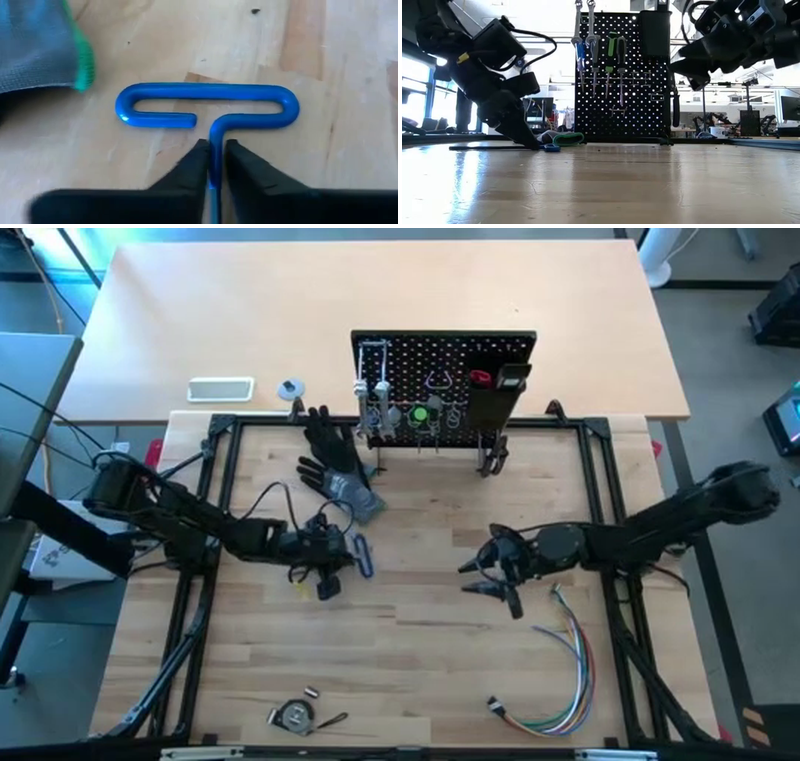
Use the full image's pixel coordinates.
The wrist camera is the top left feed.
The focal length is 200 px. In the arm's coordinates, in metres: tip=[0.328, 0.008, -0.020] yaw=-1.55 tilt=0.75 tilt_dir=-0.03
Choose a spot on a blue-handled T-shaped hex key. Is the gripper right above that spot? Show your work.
Blue-handled T-shaped hex key: pixel (208, 91)
Spot straight below the gripper: (218, 148)
Gap right in the picture ~ -0.005 m
Gap up in the picture ~ 0.025 m
Picture right, in the arm's axes = (cos(yaw), sin(yaw)) = (cos(-1.55), sin(-1.55)) = (0.021, -1.000)
Picture up, in the arm's axes = (-sin(yaw), cos(yaw)) = (1.000, 0.021)
Move = gap right * picture right + gap up * picture up = -0.005 * (0.021, -1.000) + 0.025 * (1.000, 0.021) = (0.025, 0.006) m
New position = tip + move = (0.328, 0.008) + (0.025, 0.006) = (0.353, 0.014) m
Length of the move = sqrt(0.025**2 + 0.006**2) = 0.026 m
Lined up (within 0.02 m)? 0.026 >= 0.02, so no
